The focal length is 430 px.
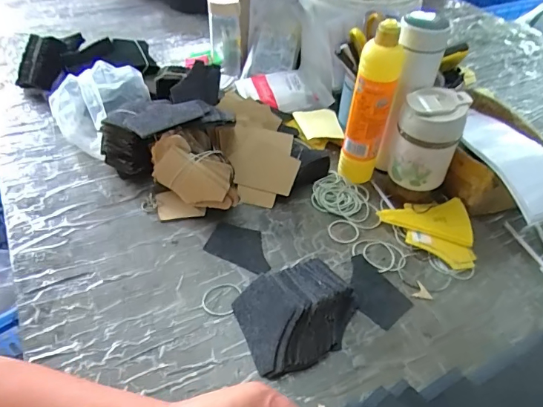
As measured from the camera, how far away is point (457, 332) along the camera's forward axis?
1.587ft

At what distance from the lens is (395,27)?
510mm

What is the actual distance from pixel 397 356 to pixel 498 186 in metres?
0.28

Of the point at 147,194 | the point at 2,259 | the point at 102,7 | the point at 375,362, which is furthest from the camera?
the point at 102,7

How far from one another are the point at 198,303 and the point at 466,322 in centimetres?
31.1

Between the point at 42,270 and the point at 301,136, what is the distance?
438 millimetres

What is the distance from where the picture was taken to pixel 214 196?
0.55 meters

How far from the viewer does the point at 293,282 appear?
480 mm

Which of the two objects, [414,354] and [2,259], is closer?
[414,354]

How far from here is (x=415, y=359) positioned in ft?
1.50

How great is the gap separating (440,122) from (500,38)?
665mm

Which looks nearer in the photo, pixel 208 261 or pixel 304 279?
pixel 304 279

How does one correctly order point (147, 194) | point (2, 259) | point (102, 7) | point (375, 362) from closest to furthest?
point (375, 362)
point (147, 194)
point (2, 259)
point (102, 7)

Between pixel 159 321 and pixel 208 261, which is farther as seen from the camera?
pixel 208 261

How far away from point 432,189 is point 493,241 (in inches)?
4.21

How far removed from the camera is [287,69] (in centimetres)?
81.3

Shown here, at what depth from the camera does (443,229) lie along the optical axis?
576 millimetres

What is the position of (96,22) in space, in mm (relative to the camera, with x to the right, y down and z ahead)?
(-428, -441, 1039)

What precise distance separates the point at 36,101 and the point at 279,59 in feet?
1.47

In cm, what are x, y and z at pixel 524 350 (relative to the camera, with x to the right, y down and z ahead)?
(25.2, 14.6, 42.4)

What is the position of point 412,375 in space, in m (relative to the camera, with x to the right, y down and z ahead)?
(0.147, 0.178, 0.442)

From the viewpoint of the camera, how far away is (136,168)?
627 millimetres

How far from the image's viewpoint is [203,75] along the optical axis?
63.3 cm
